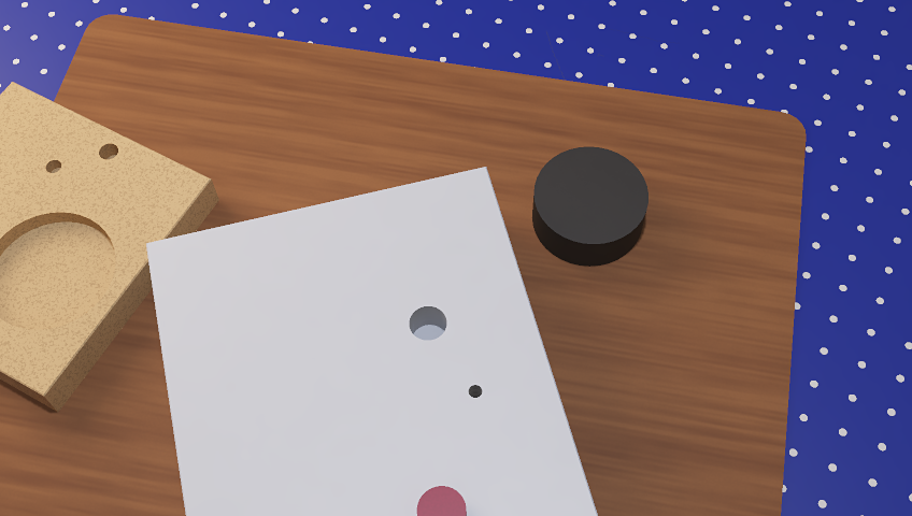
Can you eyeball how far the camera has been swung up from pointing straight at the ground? 29 deg.
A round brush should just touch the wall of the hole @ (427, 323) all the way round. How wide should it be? 0.5 inches.
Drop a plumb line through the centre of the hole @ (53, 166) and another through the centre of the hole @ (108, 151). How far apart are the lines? 0.9 inches.
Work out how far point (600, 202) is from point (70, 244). 8.2 inches.
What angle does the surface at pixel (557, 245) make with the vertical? 0 deg.
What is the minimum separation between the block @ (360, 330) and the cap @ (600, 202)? 0.7 inches.
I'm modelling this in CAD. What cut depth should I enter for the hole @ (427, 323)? 0.6 inches.
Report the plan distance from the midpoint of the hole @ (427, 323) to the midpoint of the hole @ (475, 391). 1.2 inches.
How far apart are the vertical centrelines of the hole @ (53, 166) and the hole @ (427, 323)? 6.7 inches.
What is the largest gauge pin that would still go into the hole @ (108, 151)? 0.3 inches.
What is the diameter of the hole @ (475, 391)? 0.2 inches.
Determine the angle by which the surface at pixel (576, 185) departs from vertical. 90 deg.
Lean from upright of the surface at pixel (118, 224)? 90 deg.
